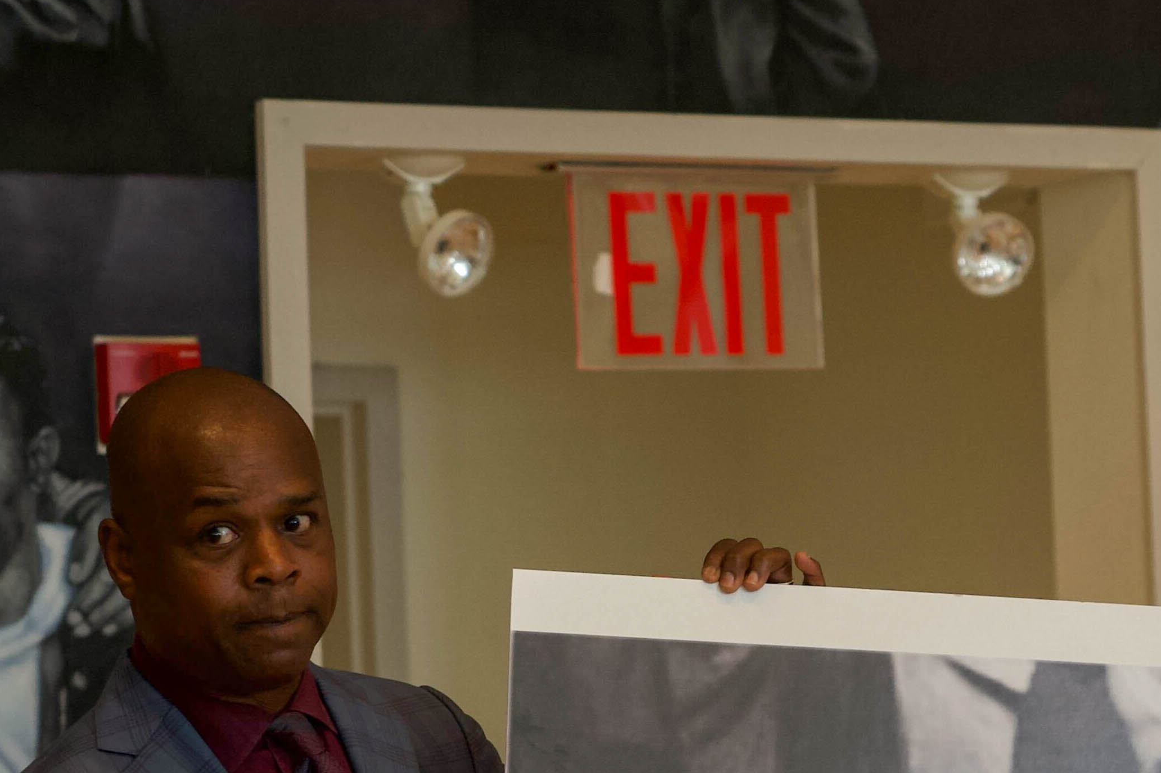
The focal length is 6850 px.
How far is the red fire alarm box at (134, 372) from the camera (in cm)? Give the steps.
Endpoints: (104, 336), (104, 453)
Actual span ≈ 11.9 cm
Apparent span = 453 - 336 = 117 px
Depth = focal length * actual span / apparent span = 6850 * 11.9 / 117 = 696.7 cm
